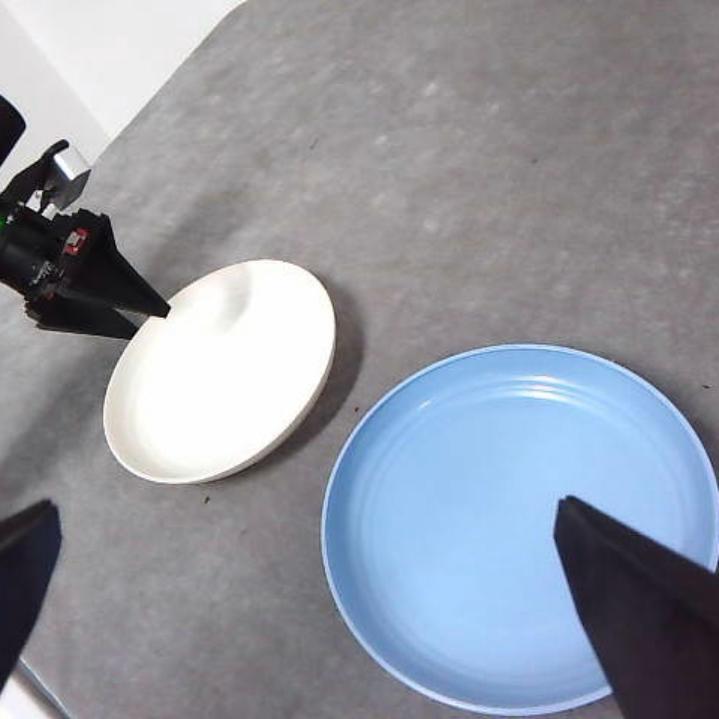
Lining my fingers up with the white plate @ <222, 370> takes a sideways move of 6.6 cm to the left.
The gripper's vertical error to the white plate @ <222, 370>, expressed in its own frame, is 12.8 cm down.
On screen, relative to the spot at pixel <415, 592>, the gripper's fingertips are higher.
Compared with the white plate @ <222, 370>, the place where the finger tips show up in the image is lower.
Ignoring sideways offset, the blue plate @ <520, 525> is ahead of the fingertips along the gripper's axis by 19.8 cm.
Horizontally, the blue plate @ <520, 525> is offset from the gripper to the right.
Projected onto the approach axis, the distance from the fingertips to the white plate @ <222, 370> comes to 38.4 cm.
